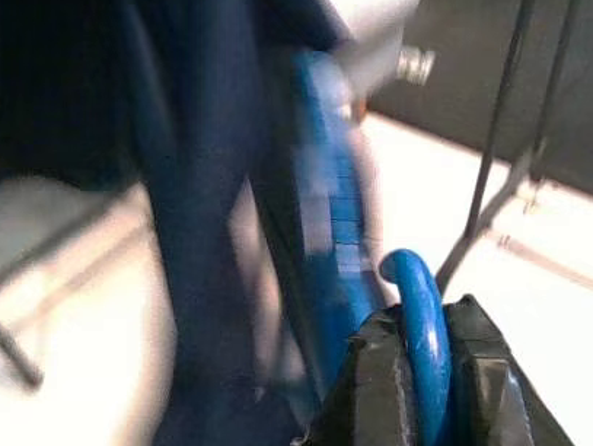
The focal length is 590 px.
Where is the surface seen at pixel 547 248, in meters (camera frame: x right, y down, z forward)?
(0.464, 0.047, 1.055)

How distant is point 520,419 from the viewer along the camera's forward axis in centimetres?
6.6

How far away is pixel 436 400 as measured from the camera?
7.6 centimetres

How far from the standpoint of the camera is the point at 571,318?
945 millimetres

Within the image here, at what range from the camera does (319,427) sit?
71 mm

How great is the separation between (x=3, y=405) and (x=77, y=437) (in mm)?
133

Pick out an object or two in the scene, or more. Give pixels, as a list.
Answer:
- blue hanger (415, 311)

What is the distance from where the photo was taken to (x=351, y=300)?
0.348 ft

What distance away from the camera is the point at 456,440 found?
0.239ft

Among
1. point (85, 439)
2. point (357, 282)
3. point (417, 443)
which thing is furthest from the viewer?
point (85, 439)

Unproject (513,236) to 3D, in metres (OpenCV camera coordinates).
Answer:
(0.410, 0.026, 1.083)

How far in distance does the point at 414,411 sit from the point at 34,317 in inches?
41.54

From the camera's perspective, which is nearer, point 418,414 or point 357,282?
point 418,414

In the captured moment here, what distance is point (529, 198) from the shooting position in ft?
3.780

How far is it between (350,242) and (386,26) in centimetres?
111.0

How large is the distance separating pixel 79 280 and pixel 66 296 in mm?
39

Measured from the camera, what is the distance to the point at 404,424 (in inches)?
2.61
